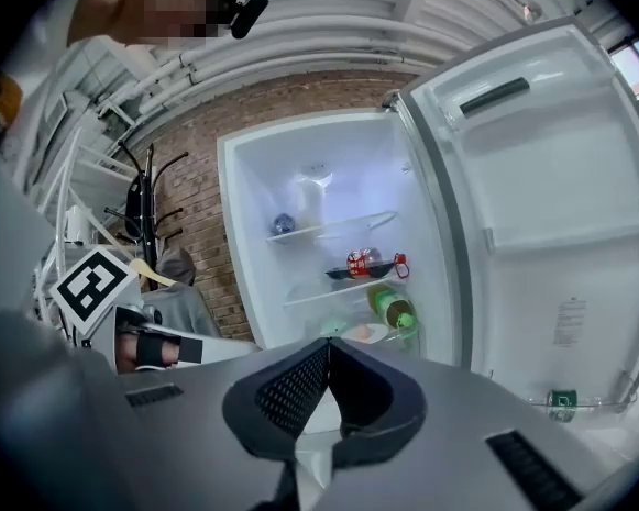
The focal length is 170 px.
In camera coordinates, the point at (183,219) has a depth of 0.85 m.
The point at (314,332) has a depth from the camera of 0.68 m.
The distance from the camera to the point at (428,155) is 0.28 m.
